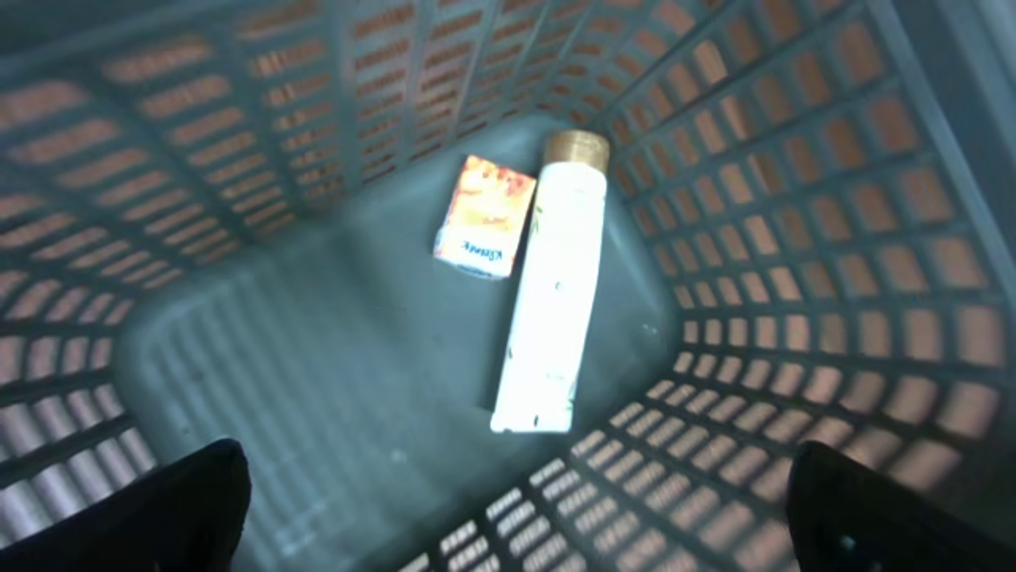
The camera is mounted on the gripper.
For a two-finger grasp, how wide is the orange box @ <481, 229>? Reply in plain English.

From the image, the width of the orange box @ <481, 229> is estimated at 5.1 cm.

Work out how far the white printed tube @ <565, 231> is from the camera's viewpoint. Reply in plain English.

The image puts the white printed tube @ <565, 231> at a depth of 35.8 cm.

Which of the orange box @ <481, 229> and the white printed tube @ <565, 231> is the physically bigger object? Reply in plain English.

Of the orange box @ <481, 229> and the white printed tube @ <565, 231>, the object with the longer maximum extent is the white printed tube.

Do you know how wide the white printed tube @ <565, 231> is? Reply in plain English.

From the image, the width of the white printed tube @ <565, 231> is estimated at 5.5 cm.

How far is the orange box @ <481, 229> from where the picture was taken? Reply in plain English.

The distance between the lens and the orange box @ <481, 229> is 35.3 cm.

